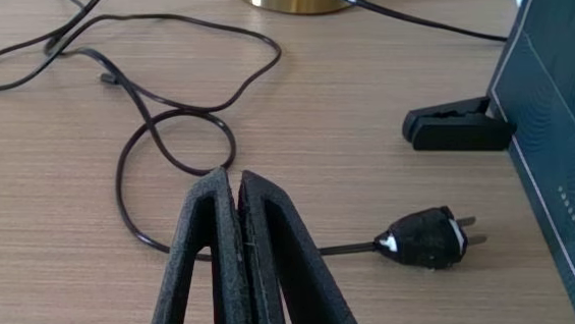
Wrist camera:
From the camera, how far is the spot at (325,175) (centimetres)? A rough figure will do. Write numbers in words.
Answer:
forty centimetres
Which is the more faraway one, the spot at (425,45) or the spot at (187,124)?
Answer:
the spot at (425,45)
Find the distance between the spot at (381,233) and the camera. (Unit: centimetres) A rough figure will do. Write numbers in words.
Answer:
thirty-seven centimetres
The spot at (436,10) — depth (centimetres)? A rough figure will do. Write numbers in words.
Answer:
fifty-four centimetres
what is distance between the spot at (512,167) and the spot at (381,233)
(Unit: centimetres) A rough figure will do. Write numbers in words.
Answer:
ten centimetres
